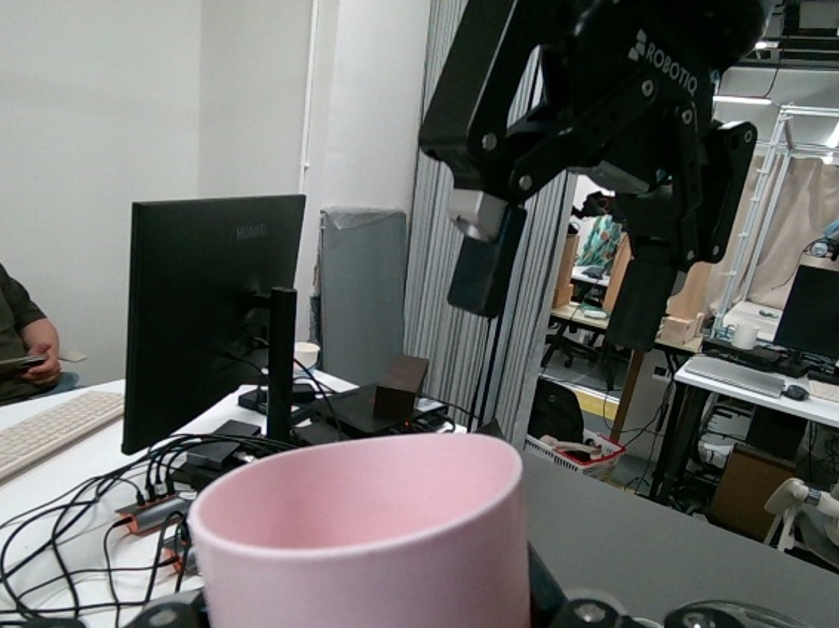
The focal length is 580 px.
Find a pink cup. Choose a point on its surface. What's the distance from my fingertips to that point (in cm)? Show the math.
Where the fingertips would meet: at (392, 578), depth ≈ 16.4 cm
Pink cup: at (365, 570), depth ≈ 8.8 cm
Ahead = object depth − fingertip depth = 8.8 − 16.4 = -7.6 cm
Right of the fingertips ≈ 0.1 cm
Down from the fingertips ≈ -3.0 cm
Distance = √(ahead² + right² + down²) = √((-7.6)² + 0.1² + (-3.0)²) = 8.2 cm
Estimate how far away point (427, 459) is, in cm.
14.6
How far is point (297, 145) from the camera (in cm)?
219.1
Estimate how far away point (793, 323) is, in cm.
224.3
